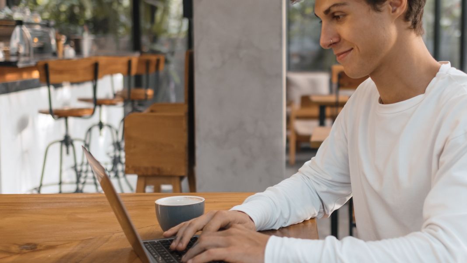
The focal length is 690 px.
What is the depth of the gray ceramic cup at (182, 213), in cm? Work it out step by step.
Edge pixels: (157, 220), (205, 199)
Actual span ≈ 8.9 cm
Span in pixels = √((205 - 157)² + (220 - 199)²) = 52 px
Distance = focal length · actual span / span in pixels = 690 · 8.9 / 52 = 118.1 cm
